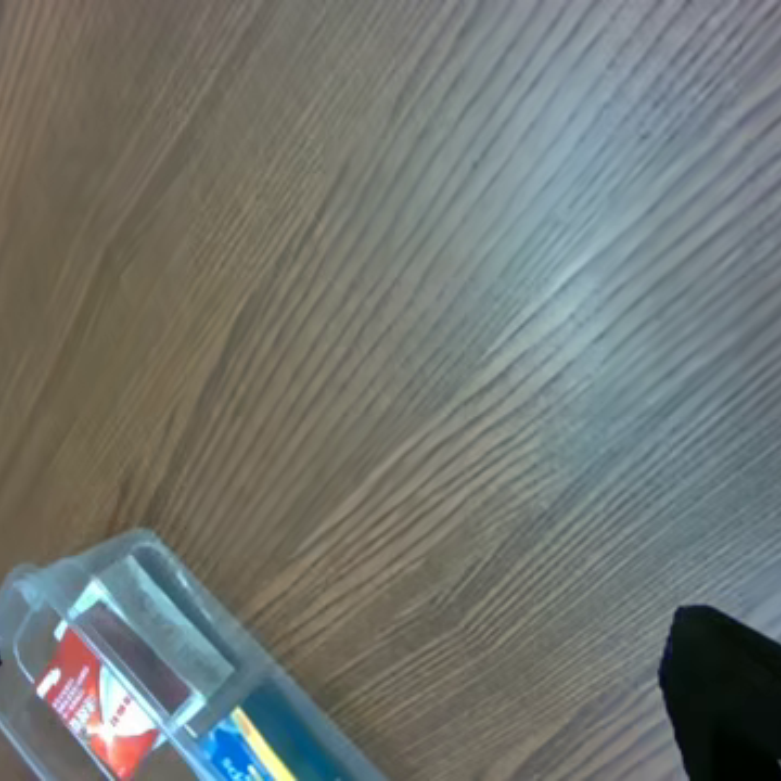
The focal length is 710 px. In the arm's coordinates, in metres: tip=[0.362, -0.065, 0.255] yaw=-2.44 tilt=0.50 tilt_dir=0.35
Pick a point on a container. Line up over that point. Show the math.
Container: pixel (139, 675)
Where the gripper would land: (587, 333)
Gap right in the picture ≈ -0.229 m
Gap up in the picture ≈ -0.224 m
Picture right, in the arm's axes = (cos(yaw), sin(yaw)) = (cos(-2.44), sin(-2.44)) = (-0.764, -0.645)
Picture up, in the arm's axes = (-sin(yaw), cos(yaw)) = (0.645, -0.764)
Move = gap right × picture right + gap up × picture up = -0.229 × (-0.764, -0.645) + (-0.224) × (0.645, -0.764) = (0.030, 0.319) m
Goal = tip + move = (0.362, -0.065) + (0.030, 0.319) = (0.392, 0.254) m
Distance to move = √(0.030² + 0.319²) = 0.320 m
Already lined up (within 0.02 m)? 0.320 ≥ 0.02, so no
